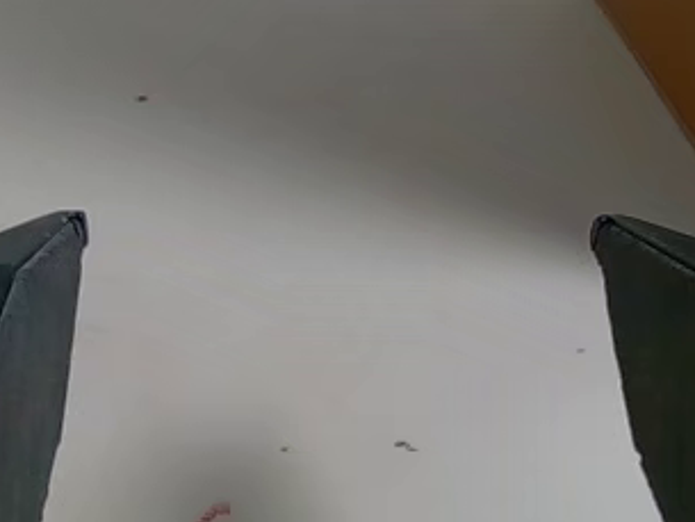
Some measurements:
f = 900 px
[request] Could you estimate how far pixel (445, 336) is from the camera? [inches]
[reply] 6.9 inches from the camera.
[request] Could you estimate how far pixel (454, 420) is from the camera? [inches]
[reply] 6.3 inches from the camera.
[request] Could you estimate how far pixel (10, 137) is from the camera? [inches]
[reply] 8.4 inches from the camera.
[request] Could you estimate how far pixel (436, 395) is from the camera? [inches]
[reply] 6.5 inches from the camera.
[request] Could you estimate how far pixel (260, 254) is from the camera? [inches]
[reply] 7.5 inches from the camera.
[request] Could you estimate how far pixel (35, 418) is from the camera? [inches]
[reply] 3.3 inches from the camera.
